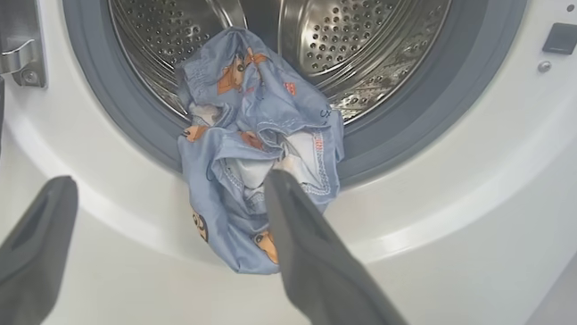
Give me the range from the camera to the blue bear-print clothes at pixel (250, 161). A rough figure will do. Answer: 0.36 metres or so.
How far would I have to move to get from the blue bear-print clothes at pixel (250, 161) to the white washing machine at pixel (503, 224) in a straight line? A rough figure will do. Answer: About 0.21 metres, straight-line.
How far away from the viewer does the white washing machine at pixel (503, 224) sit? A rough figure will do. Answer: 0.41 metres.
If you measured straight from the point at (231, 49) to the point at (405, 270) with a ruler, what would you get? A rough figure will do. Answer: 0.27 metres
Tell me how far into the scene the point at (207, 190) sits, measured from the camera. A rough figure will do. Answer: It's about 0.34 metres away.
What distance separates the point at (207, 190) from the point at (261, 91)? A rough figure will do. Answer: About 0.12 metres apart.
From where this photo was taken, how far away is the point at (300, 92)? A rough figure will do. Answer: 0.43 metres or so.
